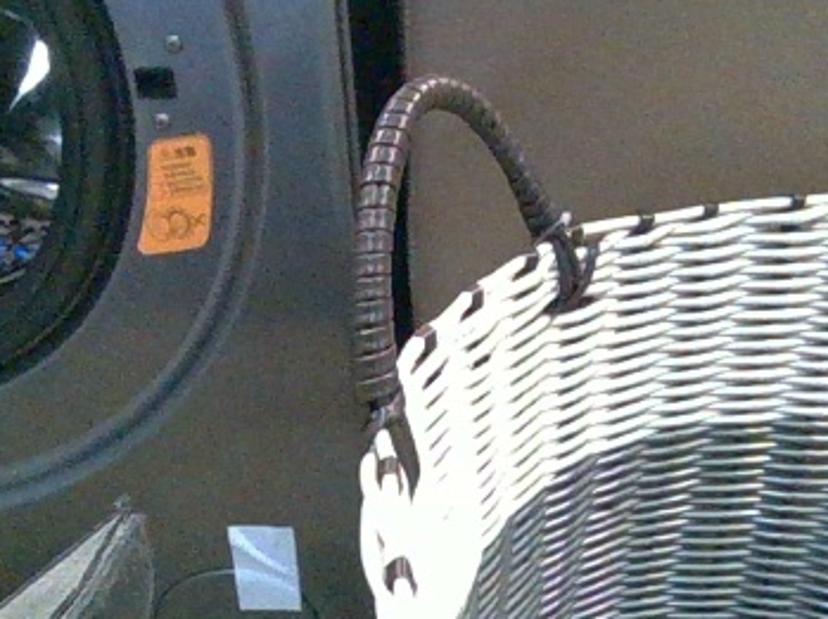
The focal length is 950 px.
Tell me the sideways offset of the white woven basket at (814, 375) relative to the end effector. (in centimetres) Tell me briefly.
Estimate: 17.9 centimeters right.
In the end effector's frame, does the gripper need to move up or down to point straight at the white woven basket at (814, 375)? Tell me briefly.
Move the gripper down.
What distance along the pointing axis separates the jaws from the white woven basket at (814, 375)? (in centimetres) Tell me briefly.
31.3 centimeters along the approach axis.
